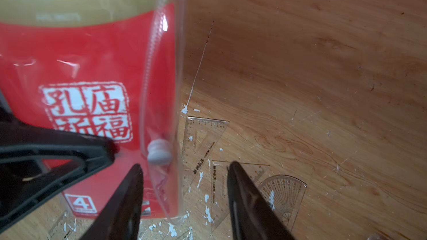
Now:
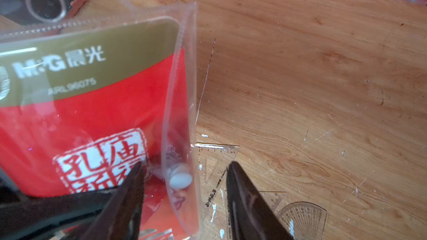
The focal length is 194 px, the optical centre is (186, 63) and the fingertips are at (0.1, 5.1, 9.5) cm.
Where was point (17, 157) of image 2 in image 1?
[10, 78]
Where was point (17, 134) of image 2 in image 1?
[9, 53]
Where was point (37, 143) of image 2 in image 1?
[26, 67]
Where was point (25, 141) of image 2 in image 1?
[15, 62]
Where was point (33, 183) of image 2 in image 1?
[22, 108]
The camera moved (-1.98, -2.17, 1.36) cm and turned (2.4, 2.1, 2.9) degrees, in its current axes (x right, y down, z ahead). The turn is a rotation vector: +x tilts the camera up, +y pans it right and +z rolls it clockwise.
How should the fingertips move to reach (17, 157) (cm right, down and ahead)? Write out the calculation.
In image 1: (10, 78)
Lens distortion: small, but non-square pixels can throw off triangulation
Depth: about 8.0 cm
Right of the camera: about -7.0 cm
Down from the camera: about 3.6 cm
From the fingertips = (right, down, depth) - fingertips = (-7.0, 3.6, 8.0) - (0.1, 5.1, 9.5) = (-7.1, -1.5, -1.5) cm
Would closing now pinch that exact spot? no
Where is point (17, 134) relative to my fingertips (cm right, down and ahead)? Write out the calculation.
In image 1: (9, 53)
Lens distortion: small, but non-square pixels can throw off triangulation
Depth: about 7.5 cm
Right of the camera: about -6.6 cm
Down from the camera: about 2.6 cm
From the fingertips = (right, down, depth) - fingertips = (-6.6, 2.6, 7.5) - (0.1, 5.1, 9.5) = (-6.7, -2.5, -2.0) cm
Would closing now pinch that exact spot? no
